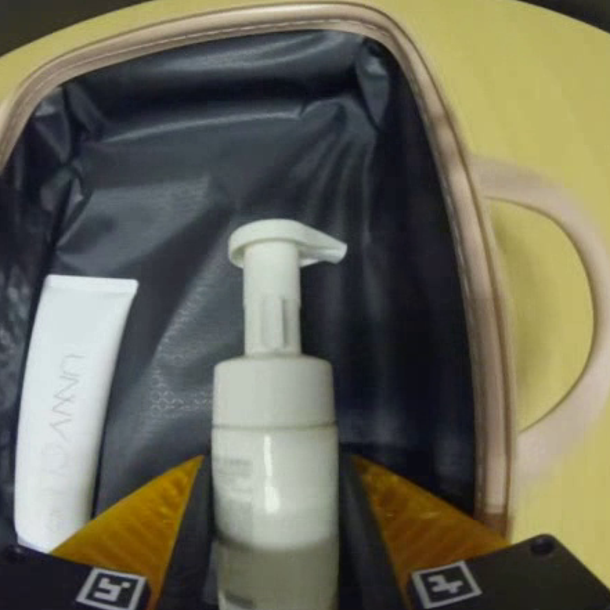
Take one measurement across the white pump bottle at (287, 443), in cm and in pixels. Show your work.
Real size ~ 3.6 cm
Edges: (210, 442), (338, 445)
Size in the image = sqrt((338 - 210)**2 + (445 - 442)**2) = 128 px
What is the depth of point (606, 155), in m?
0.27
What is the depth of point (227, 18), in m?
0.21
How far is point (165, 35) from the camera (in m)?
0.21
